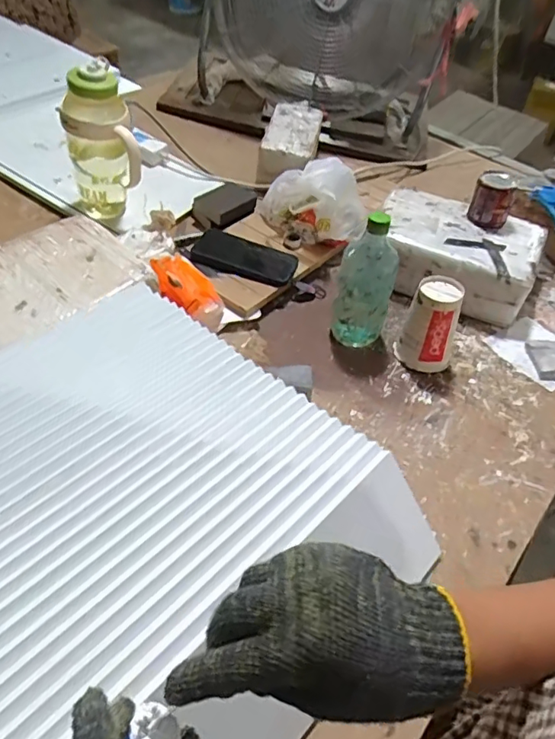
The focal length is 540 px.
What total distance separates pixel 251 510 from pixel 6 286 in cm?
45.3

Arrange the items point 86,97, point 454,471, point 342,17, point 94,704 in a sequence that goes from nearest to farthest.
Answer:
point 94,704 < point 454,471 < point 86,97 < point 342,17

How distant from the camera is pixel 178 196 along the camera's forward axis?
1.076 metres

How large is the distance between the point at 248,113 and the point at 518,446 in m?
1.004

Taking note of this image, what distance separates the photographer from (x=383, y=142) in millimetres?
1306

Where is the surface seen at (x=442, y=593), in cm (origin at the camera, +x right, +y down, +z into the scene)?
(9.6, 13.1, 31.5)

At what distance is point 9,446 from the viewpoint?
0.555 metres

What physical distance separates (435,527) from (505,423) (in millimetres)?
209

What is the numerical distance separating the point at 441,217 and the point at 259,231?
0.317 metres

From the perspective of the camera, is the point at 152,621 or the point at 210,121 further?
the point at 210,121

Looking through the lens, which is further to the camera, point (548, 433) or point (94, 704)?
point (548, 433)

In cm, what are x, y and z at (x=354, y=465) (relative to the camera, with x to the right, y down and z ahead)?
(8.1, 10.0, 56.5)

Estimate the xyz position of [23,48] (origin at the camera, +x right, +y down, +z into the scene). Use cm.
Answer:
(-77.4, -97.9, 165.0)

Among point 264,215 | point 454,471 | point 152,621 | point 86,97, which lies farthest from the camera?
point 264,215

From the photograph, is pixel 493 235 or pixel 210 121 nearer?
pixel 493 235

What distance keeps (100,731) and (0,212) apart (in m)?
0.938

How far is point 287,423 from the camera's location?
0.590 meters

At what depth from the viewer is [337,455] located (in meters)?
0.569

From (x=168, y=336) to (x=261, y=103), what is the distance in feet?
2.795

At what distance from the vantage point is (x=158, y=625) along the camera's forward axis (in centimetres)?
46.8

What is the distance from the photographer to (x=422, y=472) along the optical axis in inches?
26.72

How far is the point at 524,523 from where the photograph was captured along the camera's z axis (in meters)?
0.635

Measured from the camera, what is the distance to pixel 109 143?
2.823 ft
